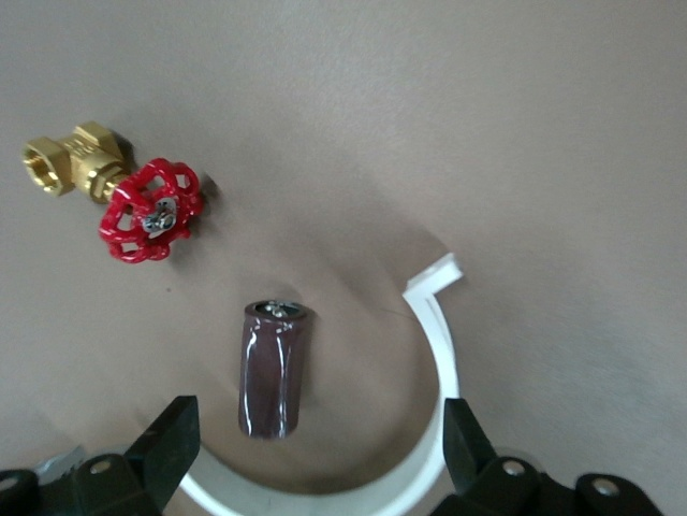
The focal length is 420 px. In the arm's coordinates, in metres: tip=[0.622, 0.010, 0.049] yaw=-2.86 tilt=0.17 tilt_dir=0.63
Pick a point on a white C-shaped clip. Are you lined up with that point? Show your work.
White C-shaped clip: at (447, 372)
Going straight down, the gripper lands at: (342, 369)
Offset right in the picture: about 0.050 m
Offset up in the picture: about 0.012 m
Picture right, in the arm's axes = (cos(yaw), sin(yaw)) = (cos(-2.86), sin(-2.86)) = (-0.961, -0.278)
Picture up, in the arm's axes = (-sin(yaw), cos(yaw)) = (0.278, -0.961)
Move = offset right * picture right + offset up * picture up = 0.050 * (-0.961, -0.278) + 0.012 * (0.278, -0.961) = (-0.045, -0.025) m
New position = tip + move = (0.622, 0.010) + (-0.045, -0.025) = (0.577, -0.015) m
Distance to move = sqrt((-0.045)^2 + (-0.025)^2) = 0.051 m
Lined up (within 0.02 m)? 0.051 >= 0.02, so no
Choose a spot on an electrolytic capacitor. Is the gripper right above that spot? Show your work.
Electrolytic capacitor: at (275, 368)
Going straight down, the gripper lands at: (342, 369)
Offset right in the picture: about -0.027 m
Offset up in the picture: about 0.010 m
Picture right, in the arm's axes = (cos(yaw), sin(yaw)) = (cos(-2.86), sin(-2.86)) = (-0.961, -0.278)
Picture up, in the arm's axes = (-sin(yaw), cos(yaw)) = (0.278, -0.961)
Move = offset right * picture right + offset up * picture up = -0.027 * (-0.961, -0.278) + 0.010 * (0.278, -0.961) = (0.029, -0.002) m
New position = tip + move = (0.622, 0.010) + (0.029, -0.002) = (0.651, 0.008) m
Distance to move = sqrt(0.029^2 + (-0.002)^2) = 0.029 m
Lined up (within 0.02 m)? 0.029 >= 0.02, so no
